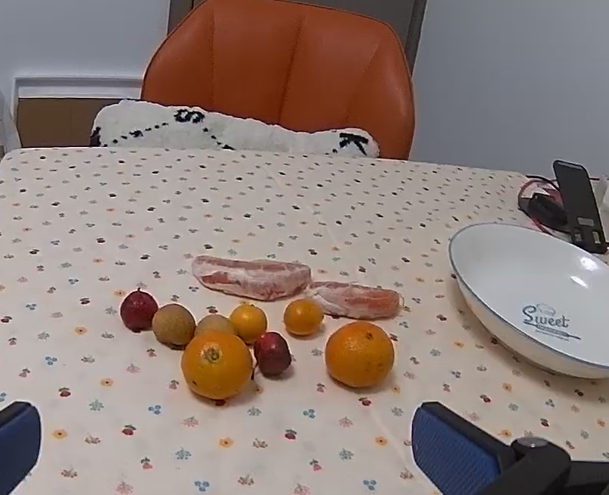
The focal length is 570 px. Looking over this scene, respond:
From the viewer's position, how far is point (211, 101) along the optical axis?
97.7 centimetres

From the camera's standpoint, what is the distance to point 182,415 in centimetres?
29.4

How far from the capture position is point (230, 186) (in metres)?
0.570

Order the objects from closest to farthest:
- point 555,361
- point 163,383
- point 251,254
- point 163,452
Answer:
point 163,452 < point 163,383 < point 555,361 < point 251,254

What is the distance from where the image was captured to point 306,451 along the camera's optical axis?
0.291 metres

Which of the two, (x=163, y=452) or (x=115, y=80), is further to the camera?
(x=115, y=80)

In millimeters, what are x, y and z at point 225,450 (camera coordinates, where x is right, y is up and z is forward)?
(-40, -106, 280)

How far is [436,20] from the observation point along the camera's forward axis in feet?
5.946

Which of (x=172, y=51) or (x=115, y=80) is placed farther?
(x=115, y=80)

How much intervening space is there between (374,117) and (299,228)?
48.1 cm

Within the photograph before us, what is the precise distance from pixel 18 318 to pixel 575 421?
38.5 centimetres

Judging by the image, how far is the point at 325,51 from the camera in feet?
3.171

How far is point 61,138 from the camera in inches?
64.84

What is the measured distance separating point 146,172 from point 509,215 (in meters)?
0.421

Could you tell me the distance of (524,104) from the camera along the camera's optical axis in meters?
1.443

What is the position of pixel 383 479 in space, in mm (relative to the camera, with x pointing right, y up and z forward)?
(45, -122, 282)

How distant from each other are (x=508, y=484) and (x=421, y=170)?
67.3cm

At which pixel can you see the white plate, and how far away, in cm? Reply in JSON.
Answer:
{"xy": [557, 313], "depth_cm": 46.1}

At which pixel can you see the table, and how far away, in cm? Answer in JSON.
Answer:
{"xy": [84, 222], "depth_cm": 45.4}
